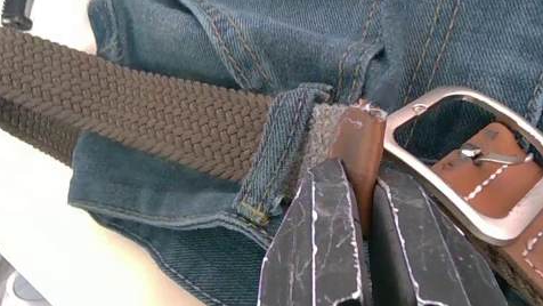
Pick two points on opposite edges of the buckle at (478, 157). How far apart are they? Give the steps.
Physical size ≈ 4.1 cm
Edges: (416, 99), (538, 213)
Apparent size = √((538 − 416)² + (213 − 99)²) = 167 px
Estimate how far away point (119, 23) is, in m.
0.195
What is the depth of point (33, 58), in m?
0.180
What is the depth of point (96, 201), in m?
0.183
